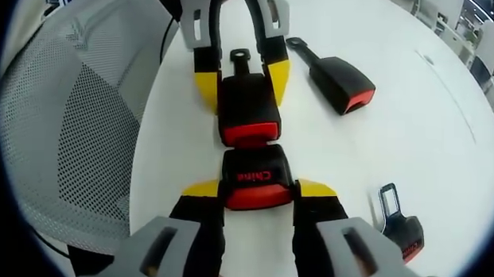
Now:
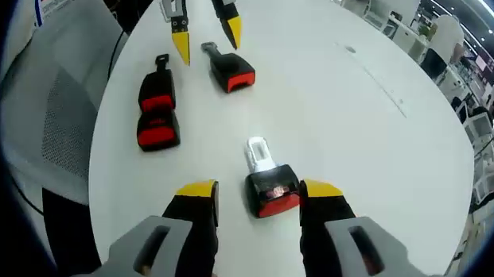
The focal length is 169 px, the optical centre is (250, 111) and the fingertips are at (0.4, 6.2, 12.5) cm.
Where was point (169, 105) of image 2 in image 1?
[272, 135]
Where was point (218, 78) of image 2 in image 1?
[327, 92]
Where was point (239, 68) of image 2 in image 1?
[358, 83]
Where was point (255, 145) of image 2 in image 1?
[388, 196]
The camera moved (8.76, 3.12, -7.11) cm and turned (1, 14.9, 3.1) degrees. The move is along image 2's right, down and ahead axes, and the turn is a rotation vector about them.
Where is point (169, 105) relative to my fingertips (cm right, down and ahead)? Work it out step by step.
In image 1: (272, 135)
Lens distortion: too large to triangulate
Depth ≈ 19.5 cm
Right of the camera ≈ -10.3 cm
Down from the camera ≈ -0.8 cm
Offset = (right, down, depth) − fingertips = (-10.3, -0.8, 19.5) − (0.4, 6.2, 12.5) = (-10.7, -7.0, 7.0) cm
Between the fingers? no
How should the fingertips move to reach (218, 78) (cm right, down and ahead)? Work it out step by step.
In image 1: (327, 92)
Lens distortion: too large to triangulate
Depth ≈ 25.9 cm
Right of the camera ≈ -5.1 cm
Down from the camera ≈ -5.2 cm
Offset = (right, down, depth) − fingertips = (-5.1, -5.2, 25.9) − (0.4, 6.2, 12.5) = (-5.5, -11.4, 13.4) cm
Between the fingers? no
